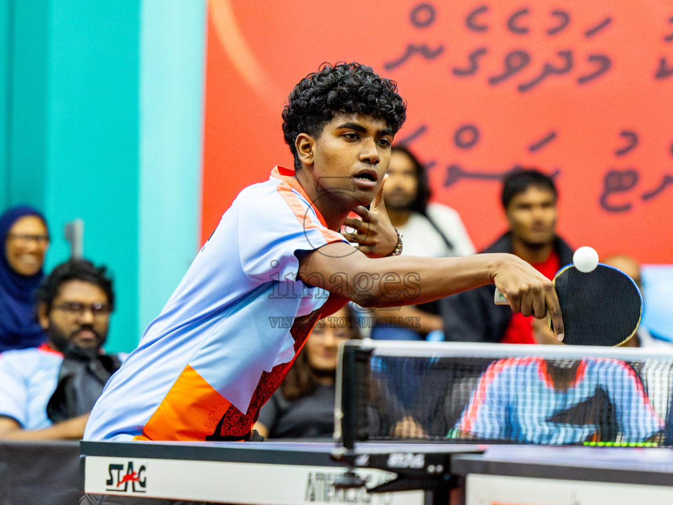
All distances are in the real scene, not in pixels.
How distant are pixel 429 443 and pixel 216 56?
9.12m

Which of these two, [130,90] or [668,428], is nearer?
[668,428]

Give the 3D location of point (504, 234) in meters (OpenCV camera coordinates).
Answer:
(1.01, -0.11, 10.39)

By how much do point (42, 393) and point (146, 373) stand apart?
15.0 feet

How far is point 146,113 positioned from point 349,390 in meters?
9.29

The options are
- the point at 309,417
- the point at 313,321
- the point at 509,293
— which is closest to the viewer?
the point at 509,293

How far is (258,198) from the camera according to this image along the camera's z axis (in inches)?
173

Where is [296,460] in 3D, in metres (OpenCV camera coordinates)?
(-0.08, 0.43, 3.58)

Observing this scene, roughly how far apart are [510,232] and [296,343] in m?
5.74

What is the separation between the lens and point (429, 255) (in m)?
10.7

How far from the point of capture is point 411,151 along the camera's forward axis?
40.2ft

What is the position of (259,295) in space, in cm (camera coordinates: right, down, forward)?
(-20, 11, 450)

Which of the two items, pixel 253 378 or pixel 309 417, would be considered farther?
pixel 309 417

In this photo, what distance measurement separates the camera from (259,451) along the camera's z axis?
143 inches

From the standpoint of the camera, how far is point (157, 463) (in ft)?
12.5

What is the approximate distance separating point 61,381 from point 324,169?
4.17 meters

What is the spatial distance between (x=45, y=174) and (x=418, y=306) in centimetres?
390

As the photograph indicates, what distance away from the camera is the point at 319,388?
28.5 feet

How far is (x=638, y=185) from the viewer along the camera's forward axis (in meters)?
12.5

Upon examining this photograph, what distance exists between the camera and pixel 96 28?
12.8 m

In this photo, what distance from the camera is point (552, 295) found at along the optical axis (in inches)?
155

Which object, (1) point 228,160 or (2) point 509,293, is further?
(1) point 228,160

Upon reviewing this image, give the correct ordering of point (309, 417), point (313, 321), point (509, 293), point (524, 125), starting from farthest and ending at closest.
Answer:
point (524, 125) → point (309, 417) → point (313, 321) → point (509, 293)
